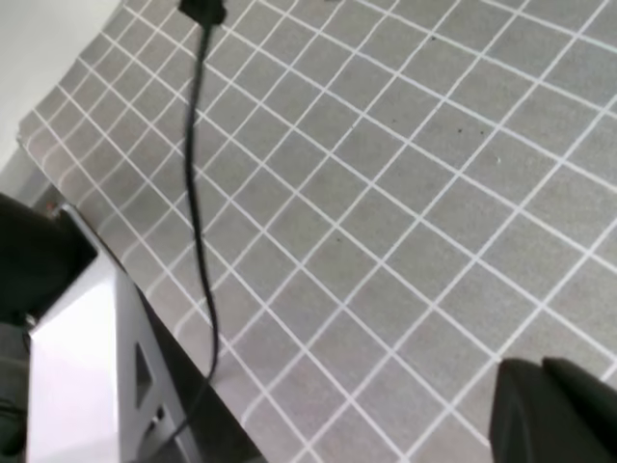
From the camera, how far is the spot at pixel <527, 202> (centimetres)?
34.9 centimetres.
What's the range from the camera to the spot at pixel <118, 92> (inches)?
22.4 inches.
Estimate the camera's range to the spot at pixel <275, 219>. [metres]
0.424 metres.
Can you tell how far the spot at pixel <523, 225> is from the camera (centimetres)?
34.5 centimetres.
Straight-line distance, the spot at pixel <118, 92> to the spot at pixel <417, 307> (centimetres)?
37.5 centimetres.
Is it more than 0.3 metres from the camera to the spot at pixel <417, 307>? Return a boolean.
True
